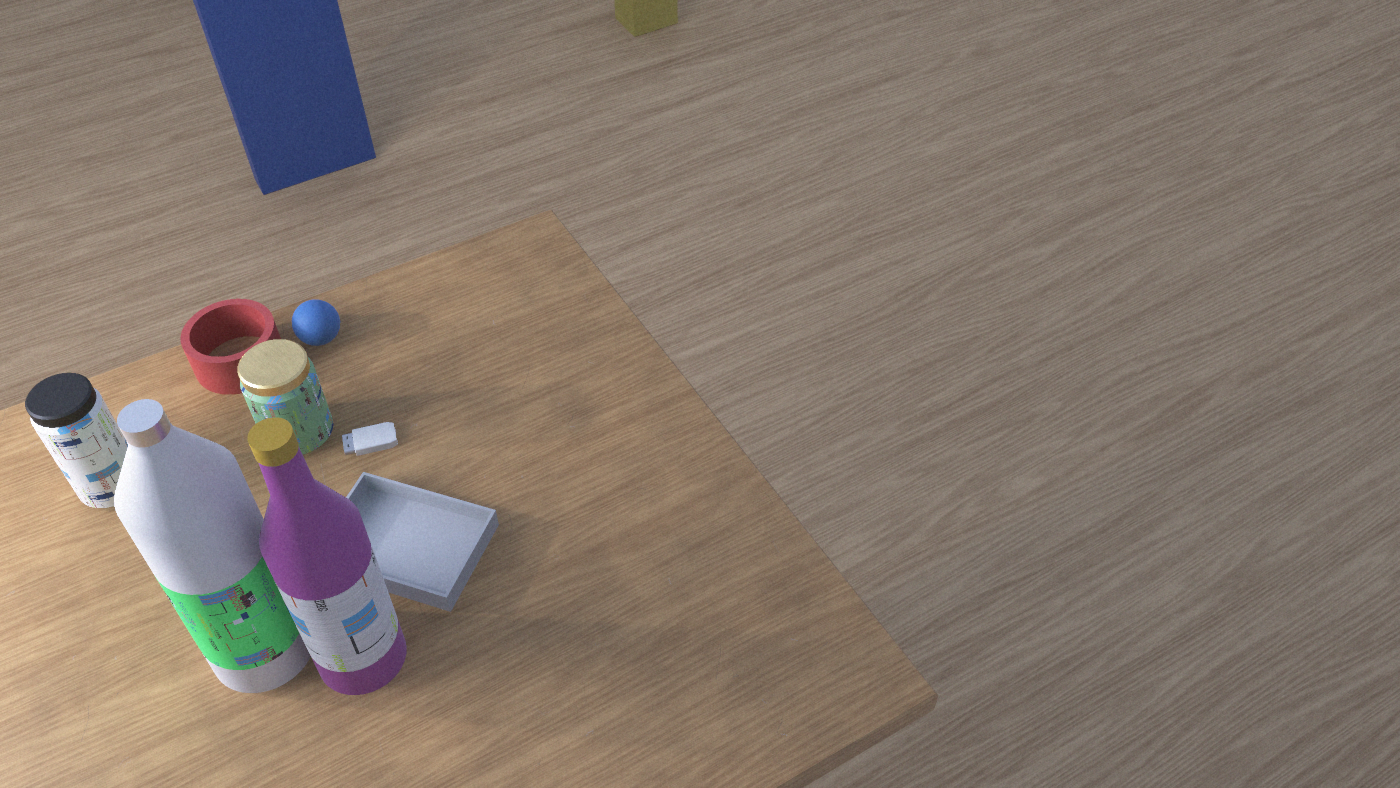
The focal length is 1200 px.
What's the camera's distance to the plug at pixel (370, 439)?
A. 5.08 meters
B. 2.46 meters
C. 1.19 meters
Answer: C
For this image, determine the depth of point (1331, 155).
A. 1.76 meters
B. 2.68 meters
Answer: B
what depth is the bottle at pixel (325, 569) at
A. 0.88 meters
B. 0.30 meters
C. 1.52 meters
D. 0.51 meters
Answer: A
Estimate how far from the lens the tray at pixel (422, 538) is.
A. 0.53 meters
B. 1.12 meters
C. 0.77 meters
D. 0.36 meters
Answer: B
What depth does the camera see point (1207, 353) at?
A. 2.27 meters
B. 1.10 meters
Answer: A
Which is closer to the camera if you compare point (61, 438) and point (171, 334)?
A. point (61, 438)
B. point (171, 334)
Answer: A
